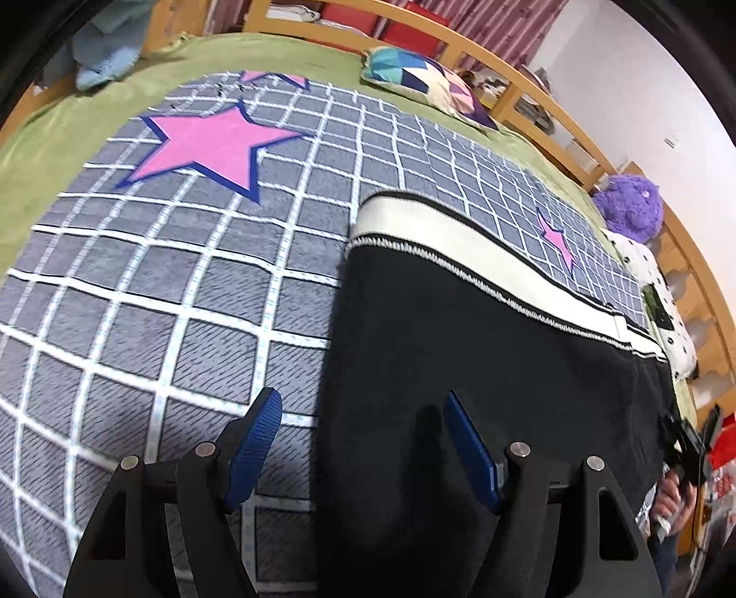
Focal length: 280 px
Tell me the distance from the viewpoint to the grey checked blanket seen at <184, 299>. Answer in centimetres. No need to be exact. -> 12 centimetres
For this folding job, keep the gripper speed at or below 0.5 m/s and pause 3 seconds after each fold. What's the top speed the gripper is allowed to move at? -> 0.5 m/s
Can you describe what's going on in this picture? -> A gripper is held over a black garment with a white band, which lies on a grey gridded cover with pink stars, with a wooden frame around the edges.
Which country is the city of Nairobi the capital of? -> Kenya
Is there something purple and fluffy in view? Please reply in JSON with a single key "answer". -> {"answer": "yes"}
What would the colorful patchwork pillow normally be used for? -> It is used for resting your head on or for decorating a bed.
depth of the patchwork pillow seen at <423, 83>
Answer in centimetres. No need to be exact. -> 47 centimetres
